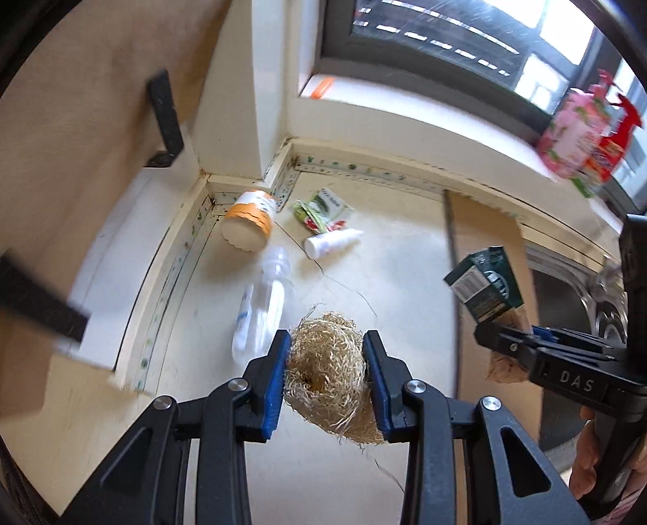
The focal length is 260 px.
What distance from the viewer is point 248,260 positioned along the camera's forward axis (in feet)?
0.923

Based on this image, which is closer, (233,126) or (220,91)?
(220,91)

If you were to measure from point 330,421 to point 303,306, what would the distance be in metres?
0.177

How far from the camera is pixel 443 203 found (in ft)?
1.182

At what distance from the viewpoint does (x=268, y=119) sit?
25.2 cm

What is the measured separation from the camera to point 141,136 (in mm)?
127

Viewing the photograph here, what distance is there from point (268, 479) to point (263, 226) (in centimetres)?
25.1

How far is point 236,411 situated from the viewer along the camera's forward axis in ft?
0.219

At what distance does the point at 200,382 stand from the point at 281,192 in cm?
25.0

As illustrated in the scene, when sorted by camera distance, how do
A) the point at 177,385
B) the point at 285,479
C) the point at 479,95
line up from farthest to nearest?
the point at 479,95, the point at 177,385, the point at 285,479

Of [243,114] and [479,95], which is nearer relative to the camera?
[243,114]

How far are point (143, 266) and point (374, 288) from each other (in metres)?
0.249

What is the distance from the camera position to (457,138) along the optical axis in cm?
29.1

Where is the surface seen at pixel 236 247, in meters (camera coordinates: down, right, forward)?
(-0.018, -0.102, 0.287)

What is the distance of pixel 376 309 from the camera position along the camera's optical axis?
0.267 m

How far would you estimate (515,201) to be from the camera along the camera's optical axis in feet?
1.123

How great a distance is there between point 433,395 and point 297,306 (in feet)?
0.666

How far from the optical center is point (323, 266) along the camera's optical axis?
0.286 metres

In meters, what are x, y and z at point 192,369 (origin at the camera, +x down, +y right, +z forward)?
(0.106, -0.131, 0.216)

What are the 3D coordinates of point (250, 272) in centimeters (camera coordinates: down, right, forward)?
(1.1, -8.1, 27.4)

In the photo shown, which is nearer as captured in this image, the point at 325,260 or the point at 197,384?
the point at 197,384

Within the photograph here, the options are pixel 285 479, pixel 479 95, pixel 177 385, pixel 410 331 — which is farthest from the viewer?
pixel 479 95

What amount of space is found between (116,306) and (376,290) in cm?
26.9
